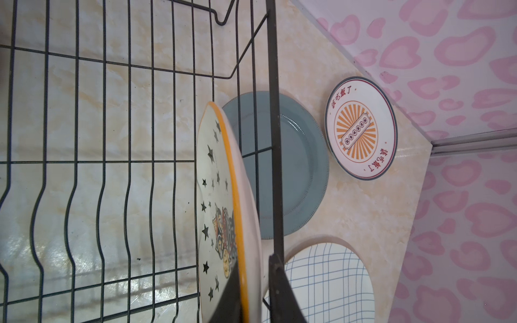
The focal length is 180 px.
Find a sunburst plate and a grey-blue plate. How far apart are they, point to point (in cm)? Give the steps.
Sunburst plate: pixel (361, 128), depth ~ 39.1 cm
Grey-blue plate: pixel (302, 167), depth ~ 32.4 cm
Difference across the image ~ 16.4 cm
Depth difference = 39.1 - 32.4 = 6.7 cm
Total distance = sqrt(difference across the image**2 + depth difference**2) = sqrt(16.4**2 + 6.7**2) = 17.7 cm
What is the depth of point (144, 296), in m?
0.24
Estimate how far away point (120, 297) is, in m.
0.23
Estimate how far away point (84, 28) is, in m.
0.23
